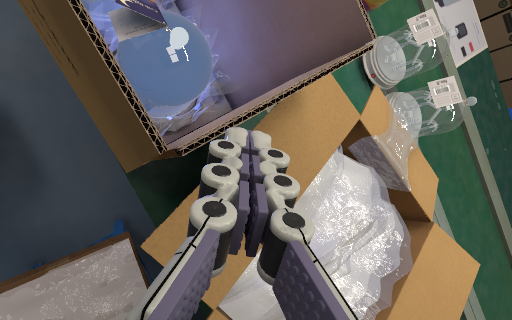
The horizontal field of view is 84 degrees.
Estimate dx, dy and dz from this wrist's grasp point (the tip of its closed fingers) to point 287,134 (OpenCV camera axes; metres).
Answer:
(0.051, -0.038, 0.267)

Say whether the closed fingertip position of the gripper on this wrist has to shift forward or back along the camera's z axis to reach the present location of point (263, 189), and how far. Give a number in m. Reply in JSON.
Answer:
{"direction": "back", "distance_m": 0.041}

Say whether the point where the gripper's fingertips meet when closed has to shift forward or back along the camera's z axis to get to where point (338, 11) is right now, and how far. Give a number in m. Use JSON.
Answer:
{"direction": "forward", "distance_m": 0.171}

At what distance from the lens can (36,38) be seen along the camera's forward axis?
3.663 feet

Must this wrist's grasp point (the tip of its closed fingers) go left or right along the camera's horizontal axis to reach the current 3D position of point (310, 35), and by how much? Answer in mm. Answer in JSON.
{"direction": "right", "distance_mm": 75}

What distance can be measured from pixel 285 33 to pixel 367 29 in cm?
12.4

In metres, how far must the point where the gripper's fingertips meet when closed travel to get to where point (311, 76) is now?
0.15

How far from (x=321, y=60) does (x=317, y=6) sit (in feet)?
0.21

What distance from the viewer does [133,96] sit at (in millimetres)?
190

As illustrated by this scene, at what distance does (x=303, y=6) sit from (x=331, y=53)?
0.218 ft

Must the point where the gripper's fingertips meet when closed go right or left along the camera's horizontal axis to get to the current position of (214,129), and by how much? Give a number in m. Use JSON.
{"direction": "left", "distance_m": 0.027}

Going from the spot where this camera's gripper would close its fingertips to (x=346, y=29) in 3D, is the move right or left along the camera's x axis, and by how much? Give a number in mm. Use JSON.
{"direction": "right", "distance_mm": 108}

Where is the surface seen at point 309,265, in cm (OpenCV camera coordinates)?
(1.5, 2.9, 8.0)

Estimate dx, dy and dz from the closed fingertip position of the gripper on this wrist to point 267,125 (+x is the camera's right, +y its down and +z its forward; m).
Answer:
(0.021, -0.049, 0.252)

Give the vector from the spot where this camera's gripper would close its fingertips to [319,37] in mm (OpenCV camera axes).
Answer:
(84, -153, 207)

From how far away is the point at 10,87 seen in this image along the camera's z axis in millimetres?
1067

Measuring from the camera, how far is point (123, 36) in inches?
14.32

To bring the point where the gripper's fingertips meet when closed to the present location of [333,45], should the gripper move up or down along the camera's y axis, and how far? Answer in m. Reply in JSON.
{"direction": "up", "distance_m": 0.139}

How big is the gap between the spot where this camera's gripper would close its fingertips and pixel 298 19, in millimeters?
289

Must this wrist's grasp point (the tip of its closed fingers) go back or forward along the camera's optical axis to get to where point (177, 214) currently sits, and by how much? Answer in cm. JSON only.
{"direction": "forward", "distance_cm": 18.5}
